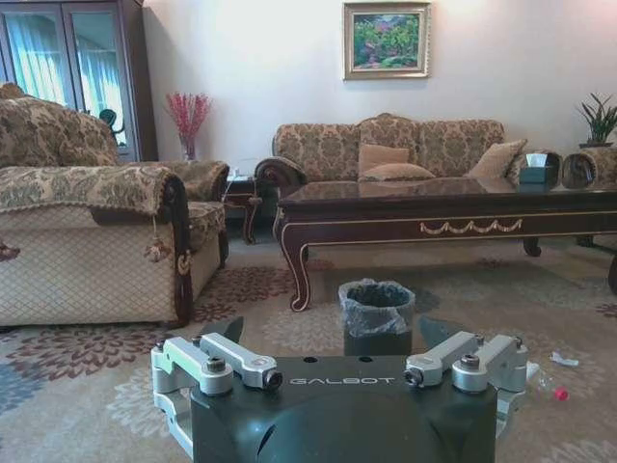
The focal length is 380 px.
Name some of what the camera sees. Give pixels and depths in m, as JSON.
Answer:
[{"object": "white scrap", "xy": [560, 360], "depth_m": 1.251}, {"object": "red cap", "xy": [560, 394], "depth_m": 1.044}, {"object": "table leg", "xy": [298, 276], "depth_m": 1.698}, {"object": "bin", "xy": [376, 316], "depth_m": 1.100}]

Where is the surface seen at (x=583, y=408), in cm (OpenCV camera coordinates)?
(74.9, 47.0, 103.3)

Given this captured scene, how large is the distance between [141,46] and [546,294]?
3.590 m

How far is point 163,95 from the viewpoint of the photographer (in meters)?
3.525

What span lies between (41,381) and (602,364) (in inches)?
72.45

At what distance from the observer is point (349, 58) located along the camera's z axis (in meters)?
3.503

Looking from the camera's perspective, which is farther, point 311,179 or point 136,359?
point 311,179

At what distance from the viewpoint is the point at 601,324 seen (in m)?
1.503

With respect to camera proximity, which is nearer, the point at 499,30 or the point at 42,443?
the point at 42,443

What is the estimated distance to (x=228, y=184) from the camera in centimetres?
289.0

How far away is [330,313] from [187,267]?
2.132 ft

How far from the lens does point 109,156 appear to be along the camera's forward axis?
2049 millimetres

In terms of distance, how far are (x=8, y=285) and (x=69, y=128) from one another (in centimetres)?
80.8

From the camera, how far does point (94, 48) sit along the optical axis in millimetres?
3101

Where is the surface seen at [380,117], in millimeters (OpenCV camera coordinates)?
(644, -1104, 3496)

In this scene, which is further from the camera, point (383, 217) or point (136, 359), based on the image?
point (383, 217)

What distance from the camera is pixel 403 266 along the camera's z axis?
7.716 feet

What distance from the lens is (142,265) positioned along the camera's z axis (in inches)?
58.37
